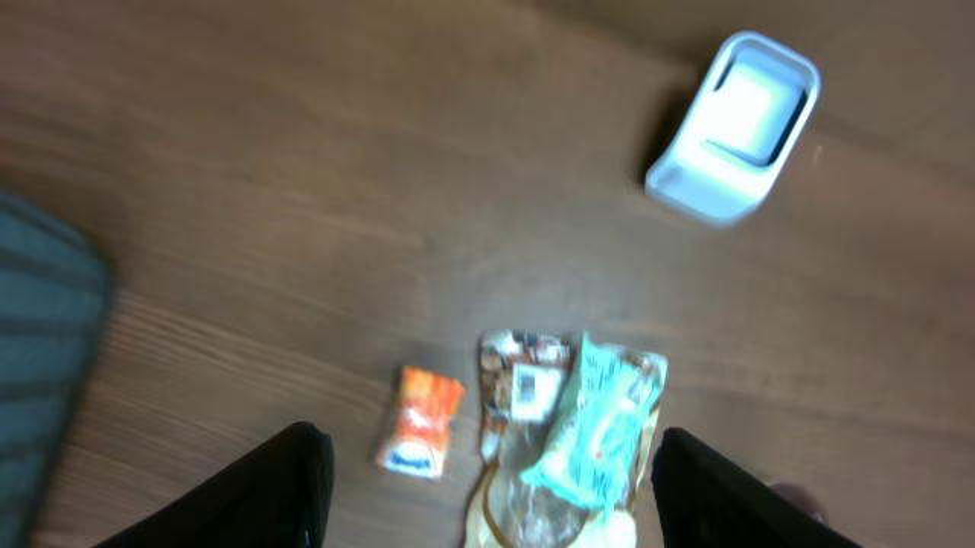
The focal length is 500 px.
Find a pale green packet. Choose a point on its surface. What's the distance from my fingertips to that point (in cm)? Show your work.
Where the fingertips would meet: pixel (483, 450), depth ~ 9.5 cm
Pale green packet: pixel (614, 388), depth ~ 37.1 cm
Forward = object depth - fingertip depth = 37.1 - 9.5 = 27.6 cm
Right of the fingertips ~ 9.5 cm
Down from the fingertips ~ 5.2 cm
Total distance = sqrt(forward**2 + right**2 + down**2) = sqrt(27.6**2 + 9.5**2 + 5.2**2) = 29.6 cm
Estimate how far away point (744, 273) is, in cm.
45.2
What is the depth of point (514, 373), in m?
0.38
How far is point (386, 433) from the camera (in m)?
0.39
